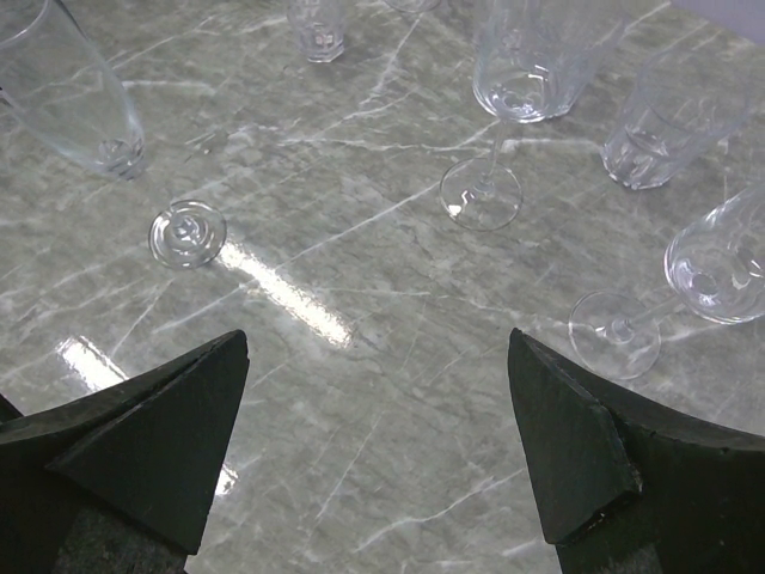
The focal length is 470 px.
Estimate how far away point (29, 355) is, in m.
0.369
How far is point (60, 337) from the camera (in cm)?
37.4
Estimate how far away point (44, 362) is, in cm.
36.7
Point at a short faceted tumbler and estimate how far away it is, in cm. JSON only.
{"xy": [317, 20], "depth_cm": 46.2}
